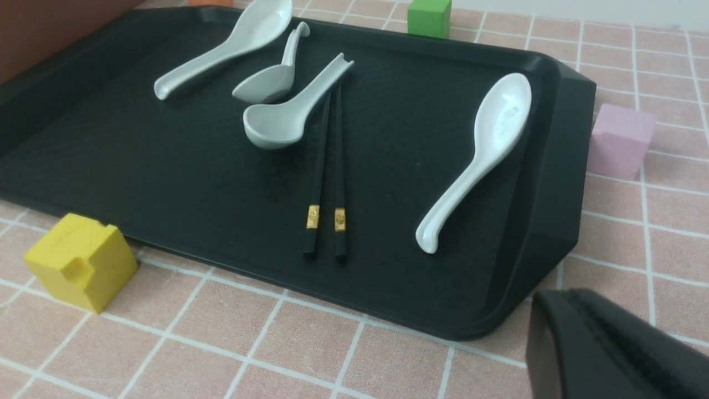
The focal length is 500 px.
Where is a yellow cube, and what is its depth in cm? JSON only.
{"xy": [80, 261], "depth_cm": 26.9}
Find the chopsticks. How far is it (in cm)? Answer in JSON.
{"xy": [340, 166], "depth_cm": 36.1}
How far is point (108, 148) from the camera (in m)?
0.39
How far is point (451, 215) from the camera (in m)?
0.33
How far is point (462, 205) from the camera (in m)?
0.33
